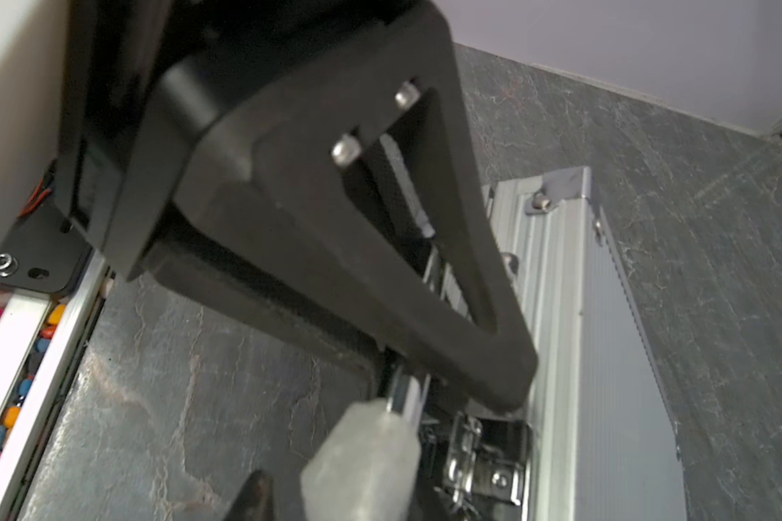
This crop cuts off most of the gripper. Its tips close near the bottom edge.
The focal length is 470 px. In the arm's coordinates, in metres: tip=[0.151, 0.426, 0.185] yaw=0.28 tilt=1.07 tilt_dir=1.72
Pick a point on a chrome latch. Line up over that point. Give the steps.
Chrome latch: at (492, 479)
Going straight down, the gripper lands at: (334, 501)
Gap right in the picture ≈ 0.033 m
Gap up in the picture ≈ 0.004 m
Picture right, in the arm's axes = (cos(yaw), sin(yaw)) = (cos(0.28), sin(0.28)) = (0.961, 0.276)
Picture up, in the arm's axes = (-sin(yaw), cos(yaw)) = (-0.276, 0.961)
Move = gap right * picture right + gap up * picture up = 0.033 * (0.961, 0.276) + 0.004 * (-0.276, 0.961) = (0.031, 0.013) m
Goal = tip + move = (0.151, 0.426) + (0.031, 0.013) = (0.182, 0.439) m
Length of the move = sqrt(0.031^2 + 0.013^2) = 0.034 m
Lined up to begin with (within 0.02 m)? 0.034 >= 0.02, so no
